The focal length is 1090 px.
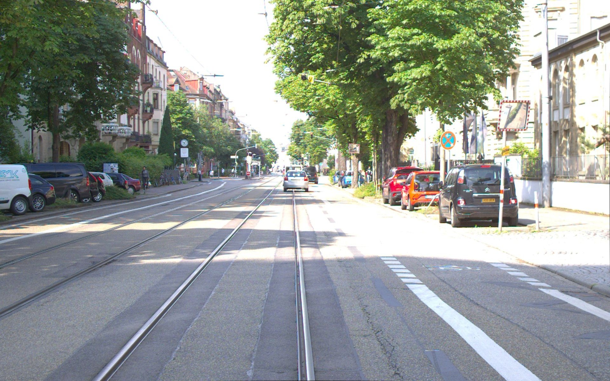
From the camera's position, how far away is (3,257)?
58.4 feet

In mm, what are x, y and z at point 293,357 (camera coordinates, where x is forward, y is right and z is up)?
(8739, -76, -1363)

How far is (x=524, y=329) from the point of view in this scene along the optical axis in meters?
10.5

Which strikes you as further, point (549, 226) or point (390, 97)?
point (390, 97)

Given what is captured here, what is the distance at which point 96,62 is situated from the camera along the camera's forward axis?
53.3 metres

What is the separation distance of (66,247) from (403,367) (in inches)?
500

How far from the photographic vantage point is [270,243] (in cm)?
2092

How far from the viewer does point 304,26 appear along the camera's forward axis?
4996cm

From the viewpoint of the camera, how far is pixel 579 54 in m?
58.3

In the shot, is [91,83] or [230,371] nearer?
[230,371]

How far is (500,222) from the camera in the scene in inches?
1162

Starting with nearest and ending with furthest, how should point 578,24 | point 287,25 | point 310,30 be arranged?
point 287,25
point 310,30
point 578,24

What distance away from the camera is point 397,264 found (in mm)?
17395

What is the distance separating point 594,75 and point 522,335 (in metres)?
48.3

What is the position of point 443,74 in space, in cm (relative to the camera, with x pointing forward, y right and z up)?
(3568, 460, 364)

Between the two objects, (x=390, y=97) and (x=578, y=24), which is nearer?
(x=390, y=97)

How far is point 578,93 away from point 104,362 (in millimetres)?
52753

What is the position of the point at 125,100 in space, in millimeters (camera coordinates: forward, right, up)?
(54365, -8842, 4283)

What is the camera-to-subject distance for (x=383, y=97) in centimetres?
5561

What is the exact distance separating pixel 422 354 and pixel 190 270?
7238 mm

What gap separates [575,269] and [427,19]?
19.2 meters

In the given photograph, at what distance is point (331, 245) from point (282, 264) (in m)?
4.12

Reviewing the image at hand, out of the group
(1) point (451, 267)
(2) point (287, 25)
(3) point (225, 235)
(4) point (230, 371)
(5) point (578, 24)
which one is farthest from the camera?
(5) point (578, 24)
